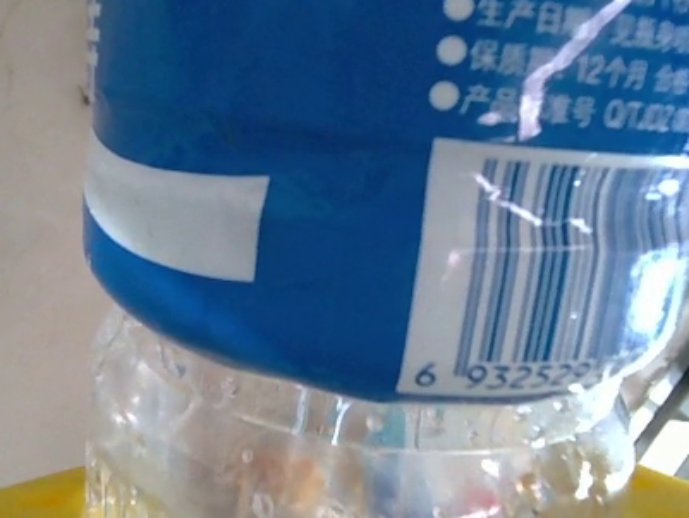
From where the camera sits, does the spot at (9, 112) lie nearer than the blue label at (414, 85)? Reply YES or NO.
NO
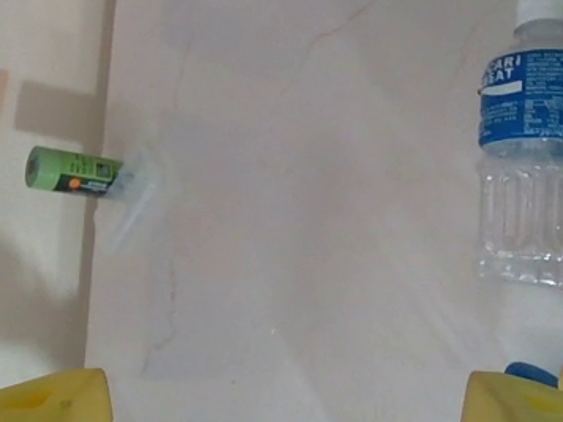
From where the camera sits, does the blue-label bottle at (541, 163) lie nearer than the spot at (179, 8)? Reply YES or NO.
YES
